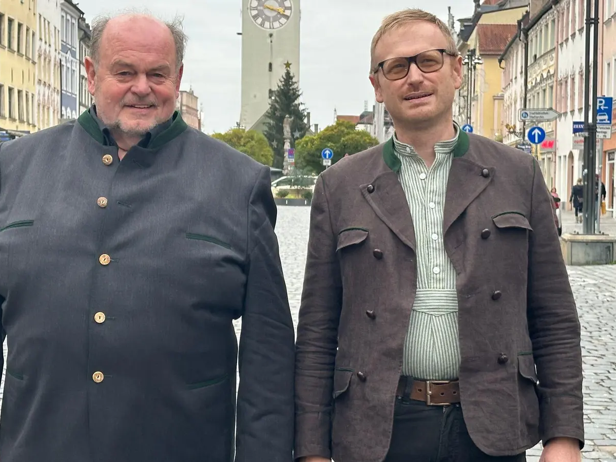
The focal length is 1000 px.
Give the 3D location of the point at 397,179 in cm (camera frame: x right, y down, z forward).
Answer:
(26, -15, 285)

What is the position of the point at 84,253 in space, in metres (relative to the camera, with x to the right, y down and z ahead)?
(-0.63, 0.06, 2.82)

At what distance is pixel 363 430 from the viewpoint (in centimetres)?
273

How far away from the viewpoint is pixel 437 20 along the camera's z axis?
9.44ft

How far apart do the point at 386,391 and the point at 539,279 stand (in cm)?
54

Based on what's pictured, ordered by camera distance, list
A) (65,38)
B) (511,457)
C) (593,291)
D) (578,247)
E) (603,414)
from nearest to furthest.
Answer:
(511,457), (603,414), (593,291), (578,247), (65,38)

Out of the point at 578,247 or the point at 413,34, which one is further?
the point at 578,247

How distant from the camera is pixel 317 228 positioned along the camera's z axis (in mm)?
2916

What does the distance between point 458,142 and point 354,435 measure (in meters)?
0.88

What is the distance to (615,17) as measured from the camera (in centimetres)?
4304

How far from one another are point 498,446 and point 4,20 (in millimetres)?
60496

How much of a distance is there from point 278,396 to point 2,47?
196 feet

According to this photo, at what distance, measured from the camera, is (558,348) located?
2782 millimetres

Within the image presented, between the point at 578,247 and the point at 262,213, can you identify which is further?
the point at 578,247

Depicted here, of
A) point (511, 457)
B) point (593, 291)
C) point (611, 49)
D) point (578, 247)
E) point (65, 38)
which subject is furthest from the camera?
point (65, 38)

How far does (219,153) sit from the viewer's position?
3.07m

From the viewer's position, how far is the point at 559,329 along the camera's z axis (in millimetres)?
2786

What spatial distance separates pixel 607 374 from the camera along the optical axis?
8.54m

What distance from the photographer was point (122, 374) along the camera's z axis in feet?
9.16

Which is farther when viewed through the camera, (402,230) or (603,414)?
(603,414)

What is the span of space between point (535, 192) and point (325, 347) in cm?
75

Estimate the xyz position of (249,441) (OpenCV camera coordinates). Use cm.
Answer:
(-17, 62, 294)

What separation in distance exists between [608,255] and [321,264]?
18711 millimetres
